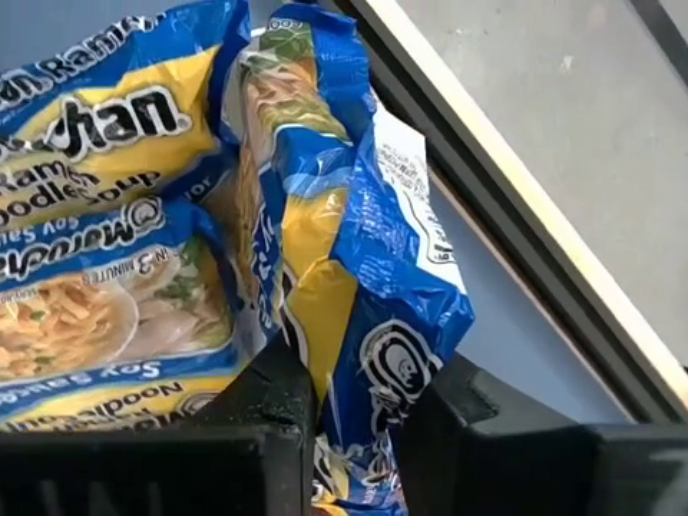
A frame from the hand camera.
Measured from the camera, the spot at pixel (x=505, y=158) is 24.8 cm away.
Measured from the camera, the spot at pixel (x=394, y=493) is 9.4 cm away.
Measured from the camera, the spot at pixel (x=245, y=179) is 12.3 cm away.
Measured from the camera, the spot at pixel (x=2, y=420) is 15.1 cm away.
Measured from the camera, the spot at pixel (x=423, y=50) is 24.2 cm away.
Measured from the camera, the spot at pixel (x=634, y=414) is 27.5 cm away.
